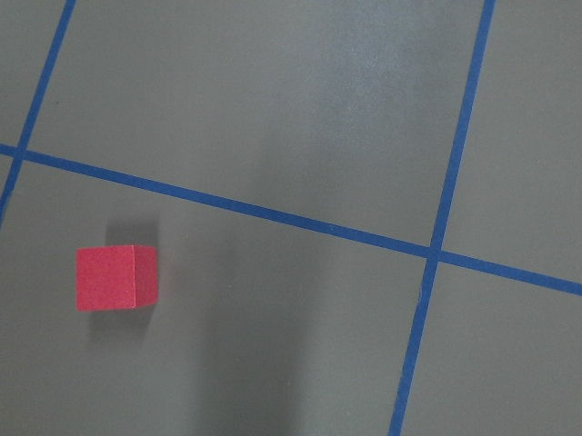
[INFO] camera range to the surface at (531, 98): 384 millimetres
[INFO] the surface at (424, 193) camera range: 381 millimetres
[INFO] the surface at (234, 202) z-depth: 389 millimetres
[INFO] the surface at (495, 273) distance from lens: 370 millimetres
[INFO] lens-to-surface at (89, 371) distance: 380 millimetres
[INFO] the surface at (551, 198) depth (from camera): 374 millimetres
